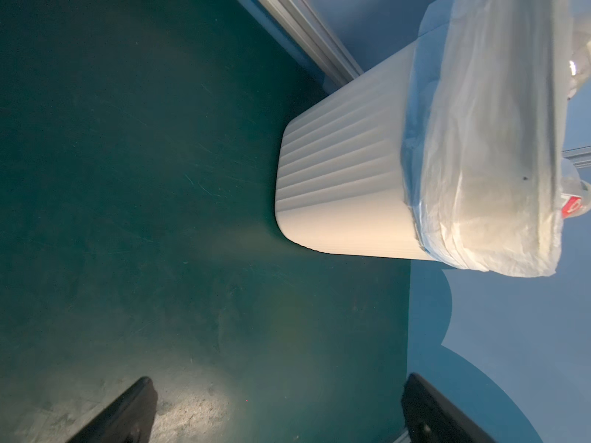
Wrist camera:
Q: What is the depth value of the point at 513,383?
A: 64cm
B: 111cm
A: A
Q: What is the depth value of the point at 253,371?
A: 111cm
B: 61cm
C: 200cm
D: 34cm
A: D
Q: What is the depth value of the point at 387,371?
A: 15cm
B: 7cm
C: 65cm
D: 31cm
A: C
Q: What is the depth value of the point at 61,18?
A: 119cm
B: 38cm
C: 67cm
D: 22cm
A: D
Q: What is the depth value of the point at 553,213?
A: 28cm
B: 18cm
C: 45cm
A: B
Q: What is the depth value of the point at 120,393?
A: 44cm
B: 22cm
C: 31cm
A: B
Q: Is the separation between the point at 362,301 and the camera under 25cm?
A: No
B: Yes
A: A
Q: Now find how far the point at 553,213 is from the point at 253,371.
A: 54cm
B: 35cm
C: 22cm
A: B
